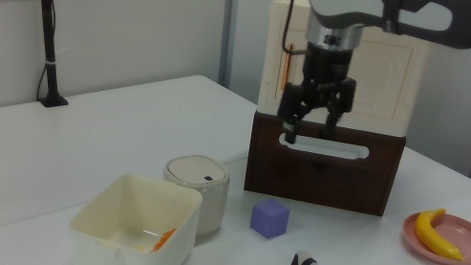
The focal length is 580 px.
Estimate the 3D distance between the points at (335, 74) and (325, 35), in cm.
6.5
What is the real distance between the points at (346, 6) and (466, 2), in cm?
15.4
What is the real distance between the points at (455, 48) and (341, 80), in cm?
28.2
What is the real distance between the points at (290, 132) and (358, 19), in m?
0.27
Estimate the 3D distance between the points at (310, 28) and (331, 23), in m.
0.14
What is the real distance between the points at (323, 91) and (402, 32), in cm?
27.4
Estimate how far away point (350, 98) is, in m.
1.01
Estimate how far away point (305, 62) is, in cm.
94.8
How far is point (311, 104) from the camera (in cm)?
96.2
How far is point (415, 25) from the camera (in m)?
0.68
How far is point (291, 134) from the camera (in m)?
0.99
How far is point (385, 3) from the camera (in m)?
0.70
